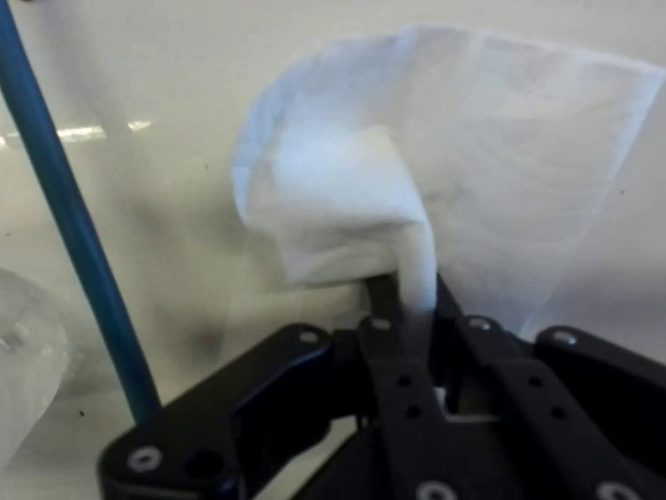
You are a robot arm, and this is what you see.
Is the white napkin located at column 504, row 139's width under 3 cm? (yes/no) no
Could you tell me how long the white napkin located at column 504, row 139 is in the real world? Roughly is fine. 11 cm
